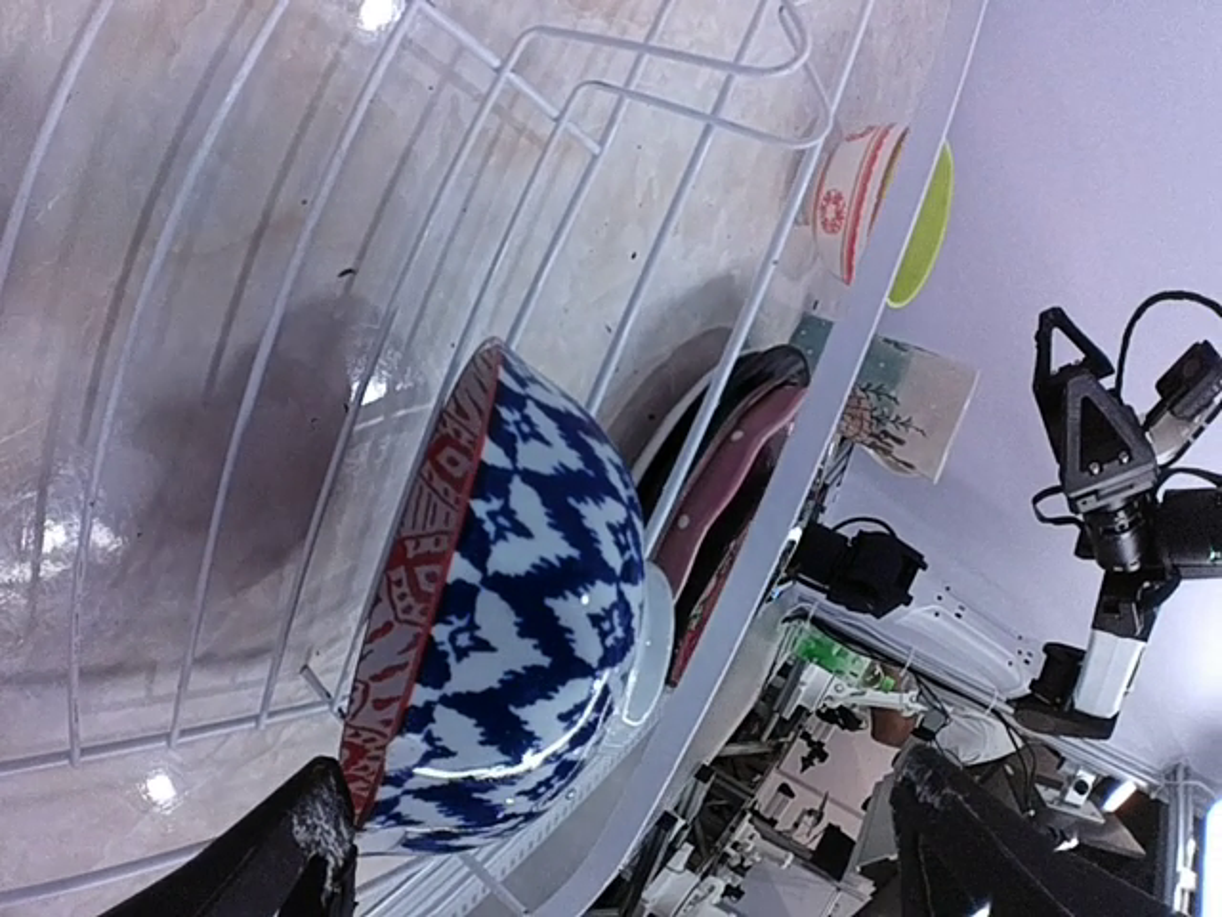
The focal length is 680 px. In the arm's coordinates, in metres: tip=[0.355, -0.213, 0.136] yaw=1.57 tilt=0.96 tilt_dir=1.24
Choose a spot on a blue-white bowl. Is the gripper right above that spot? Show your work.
Blue-white bowl: at (493, 669)
Going straight down, the gripper lands at: (545, 743)
Error right in the picture ≈ 0.002 m
Error up in the picture ≈ 0.013 m
Picture right, in the arm's axes = (cos(yaw), sin(yaw)) = (cos(1.57), sin(1.57)) = (0.001, 1.000)
Picture up, in the arm's axes = (-sin(yaw), cos(yaw)) = (-1.000, 0.001)
Move = error right · picture right + error up · picture up = 0.002 · (0.001, 1.000) + 0.013 · (-1.000, 0.001) = (-0.013, 0.002) m
Goal = tip + move = (0.355, -0.213) + (-0.013, 0.002) = (0.342, -0.211) m
Length of the move = √((-0.013)² + 0.002²) = 0.013 m
Lined up (within 0.02 m)? 0.013 < 0.02, so yes
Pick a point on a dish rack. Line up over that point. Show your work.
Dish rack: at (694, 90)
Going straight down, the gripper lands at: (545, 743)
Error right in the picture ≈ 0.227 m
Error up in the picture ≈ 0.048 m
Picture right, in the arm's axes = (cos(yaw), sin(yaw)) = (cos(1.57), sin(1.57)) = (0.001, 1.000)
Picture up, in the arm's axes = (-sin(yaw), cos(yaw)) = (-1.000, 0.001)
Move = error right · picture right + error up · picture up = 0.227 · (0.001, 1.000) + 0.048 · (-1.000, 0.001) = (-0.048, 0.227) m
Goal = tip + move = (0.355, -0.213) + (-0.048, 0.227) = (0.307, 0.014) m
Length of the move = √((-0.048)² + 0.227²) = 0.232 m
Lined up to begin with (within 0.02 m)? 0.232 ≥ 0.02, so no
